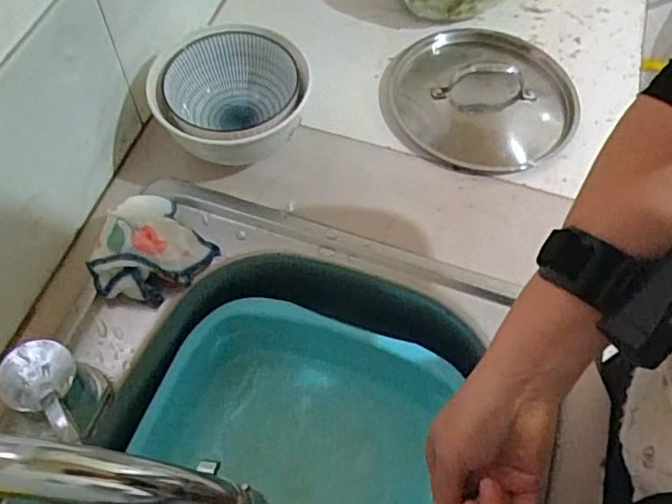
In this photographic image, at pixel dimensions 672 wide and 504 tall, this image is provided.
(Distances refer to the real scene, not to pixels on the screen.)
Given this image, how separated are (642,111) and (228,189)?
1.223 feet

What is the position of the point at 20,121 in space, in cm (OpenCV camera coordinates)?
(-23.4, -9.7, 44.5)

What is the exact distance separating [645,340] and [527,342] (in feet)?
0.21

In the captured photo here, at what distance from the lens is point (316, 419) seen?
0.60 metres

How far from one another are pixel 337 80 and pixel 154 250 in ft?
0.99

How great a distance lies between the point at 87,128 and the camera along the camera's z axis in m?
0.53

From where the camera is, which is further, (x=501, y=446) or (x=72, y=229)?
(x=72, y=229)

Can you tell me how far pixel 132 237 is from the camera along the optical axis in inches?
19.95

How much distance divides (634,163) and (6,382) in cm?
41.6

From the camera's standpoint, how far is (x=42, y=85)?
0.45m

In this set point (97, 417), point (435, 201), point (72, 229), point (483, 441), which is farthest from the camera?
point (435, 201)

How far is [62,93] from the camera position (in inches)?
18.99

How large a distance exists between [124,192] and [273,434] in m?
0.28

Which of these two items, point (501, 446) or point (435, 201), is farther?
point (435, 201)

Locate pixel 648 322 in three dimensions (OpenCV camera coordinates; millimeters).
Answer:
(165, 37, 316)

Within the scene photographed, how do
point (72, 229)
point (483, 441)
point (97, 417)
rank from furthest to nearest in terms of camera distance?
1. point (72, 229)
2. point (97, 417)
3. point (483, 441)

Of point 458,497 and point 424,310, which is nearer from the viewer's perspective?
point 458,497

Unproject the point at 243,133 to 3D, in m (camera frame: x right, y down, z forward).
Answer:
(-0.081, -0.105, 0.529)

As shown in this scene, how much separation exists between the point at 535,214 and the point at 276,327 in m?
0.28

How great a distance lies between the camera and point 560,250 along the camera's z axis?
36.1 centimetres

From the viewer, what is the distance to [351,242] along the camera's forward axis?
1.871 feet

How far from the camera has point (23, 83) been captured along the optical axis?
433 millimetres

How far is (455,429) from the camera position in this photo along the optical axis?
1.204ft
